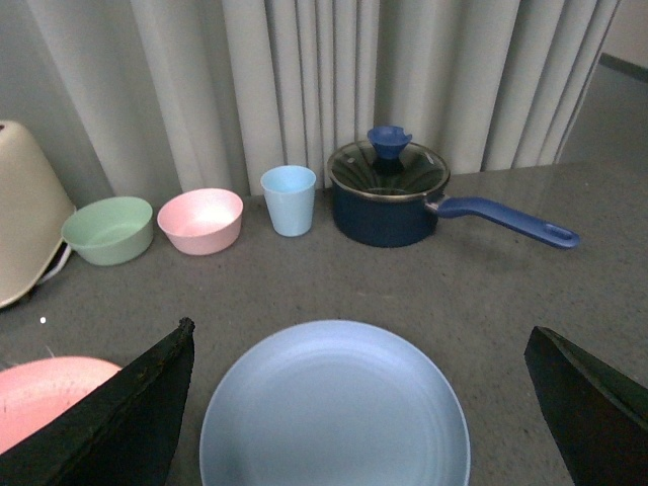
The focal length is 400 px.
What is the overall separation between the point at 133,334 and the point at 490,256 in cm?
45.7

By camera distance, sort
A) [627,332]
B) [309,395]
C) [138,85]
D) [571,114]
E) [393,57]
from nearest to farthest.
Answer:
[309,395] → [627,332] → [138,85] → [393,57] → [571,114]

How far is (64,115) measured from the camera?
22.63 inches

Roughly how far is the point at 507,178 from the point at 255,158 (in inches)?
17.03

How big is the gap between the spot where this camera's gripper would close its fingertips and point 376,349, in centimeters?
32.4

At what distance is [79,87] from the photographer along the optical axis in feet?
1.703

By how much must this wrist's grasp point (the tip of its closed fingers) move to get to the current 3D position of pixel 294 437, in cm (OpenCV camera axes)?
(-3.4, 14.4, 25.2)

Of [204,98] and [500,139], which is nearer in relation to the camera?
[204,98]

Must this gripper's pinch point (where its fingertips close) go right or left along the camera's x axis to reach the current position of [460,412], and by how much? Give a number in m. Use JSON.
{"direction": "right", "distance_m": 0.108}

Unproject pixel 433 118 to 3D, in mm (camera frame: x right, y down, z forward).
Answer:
(180, -212, 660)

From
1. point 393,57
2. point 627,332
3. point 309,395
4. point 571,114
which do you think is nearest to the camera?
point 309,395

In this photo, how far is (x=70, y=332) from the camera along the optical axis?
0.457 meters

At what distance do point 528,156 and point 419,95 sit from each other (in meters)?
0.252

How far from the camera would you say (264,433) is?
1.163ft

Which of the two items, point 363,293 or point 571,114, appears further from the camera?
point 571,114

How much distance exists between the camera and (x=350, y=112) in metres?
0.610

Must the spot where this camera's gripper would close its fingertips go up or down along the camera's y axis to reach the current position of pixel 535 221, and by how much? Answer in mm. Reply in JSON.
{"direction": "up", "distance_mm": 51}

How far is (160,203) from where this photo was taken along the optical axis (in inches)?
26.79

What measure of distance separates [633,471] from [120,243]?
22.01 inches

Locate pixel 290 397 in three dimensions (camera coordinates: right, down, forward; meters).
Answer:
(-0.032, 0.142, 0.382)

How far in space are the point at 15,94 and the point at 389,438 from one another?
24.90 inches

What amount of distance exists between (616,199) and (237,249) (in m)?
0.597

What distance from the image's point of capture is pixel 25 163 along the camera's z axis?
50.6 cm

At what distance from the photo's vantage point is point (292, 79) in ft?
1.831

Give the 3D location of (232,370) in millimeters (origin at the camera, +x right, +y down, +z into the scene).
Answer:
(-86, 115, 377)

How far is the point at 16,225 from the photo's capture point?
476 mm
